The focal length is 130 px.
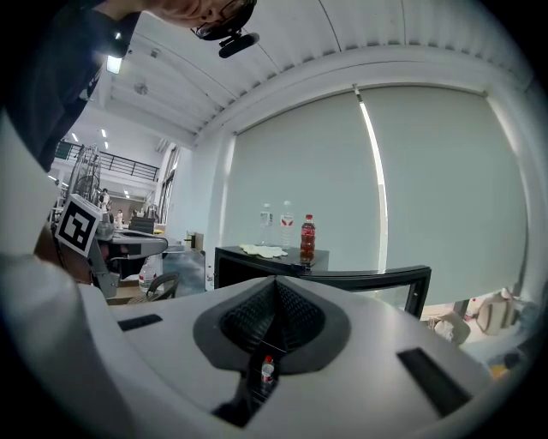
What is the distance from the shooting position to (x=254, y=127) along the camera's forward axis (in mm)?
1688

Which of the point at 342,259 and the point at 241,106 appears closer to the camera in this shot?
the point at 342,259

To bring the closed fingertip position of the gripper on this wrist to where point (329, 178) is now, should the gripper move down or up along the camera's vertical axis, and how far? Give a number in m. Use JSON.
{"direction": "up", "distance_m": 0.375}

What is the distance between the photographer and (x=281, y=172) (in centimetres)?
133.4

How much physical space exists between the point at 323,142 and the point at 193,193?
6.982 feet

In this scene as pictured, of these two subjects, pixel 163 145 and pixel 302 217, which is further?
pixel 163 145

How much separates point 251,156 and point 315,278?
67.34 inches

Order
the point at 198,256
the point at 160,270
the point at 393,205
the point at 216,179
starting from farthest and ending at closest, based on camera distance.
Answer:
the point at 216,179 → the point at 198,256 → the point at 160,270 → the point at 393,205

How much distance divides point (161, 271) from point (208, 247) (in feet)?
2.11

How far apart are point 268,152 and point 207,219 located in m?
1.17

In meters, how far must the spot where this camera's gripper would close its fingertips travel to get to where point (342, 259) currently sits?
1.02

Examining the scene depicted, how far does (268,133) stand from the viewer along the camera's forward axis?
4.970ft

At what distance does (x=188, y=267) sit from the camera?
1324mm

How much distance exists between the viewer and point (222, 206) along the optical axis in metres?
1.77

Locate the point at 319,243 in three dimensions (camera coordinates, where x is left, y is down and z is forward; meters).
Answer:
(-0.366, 0.230, 1.045)

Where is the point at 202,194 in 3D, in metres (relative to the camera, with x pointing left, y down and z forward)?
(1.121, -0.328, 1.798)

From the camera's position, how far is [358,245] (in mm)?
879

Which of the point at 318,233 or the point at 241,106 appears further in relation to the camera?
the point at 241,106

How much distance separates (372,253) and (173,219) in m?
3.54

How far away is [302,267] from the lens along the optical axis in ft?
0.92

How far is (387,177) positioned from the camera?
2.612 ft

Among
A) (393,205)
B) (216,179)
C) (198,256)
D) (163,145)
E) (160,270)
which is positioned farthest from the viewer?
(163,145)

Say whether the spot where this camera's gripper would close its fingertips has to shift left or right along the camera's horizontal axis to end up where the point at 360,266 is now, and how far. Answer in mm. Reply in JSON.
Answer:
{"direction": "right", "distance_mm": 647}

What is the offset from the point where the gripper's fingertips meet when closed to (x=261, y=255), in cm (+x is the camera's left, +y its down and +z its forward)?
(4.2, 7.8, 31.1)

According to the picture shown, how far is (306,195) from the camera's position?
1153 millimetres

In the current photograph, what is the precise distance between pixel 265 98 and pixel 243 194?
1328mm

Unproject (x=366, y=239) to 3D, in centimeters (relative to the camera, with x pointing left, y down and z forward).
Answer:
(-68.3, 18.0, 85.1)
